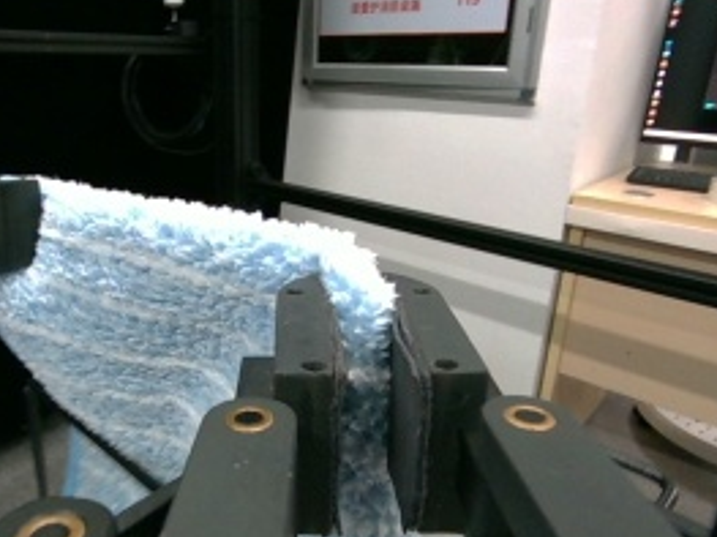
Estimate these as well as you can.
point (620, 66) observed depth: 133.3 cm
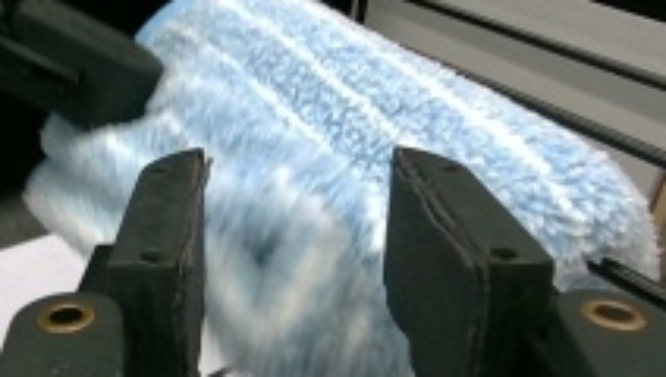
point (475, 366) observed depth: 7.9 cm
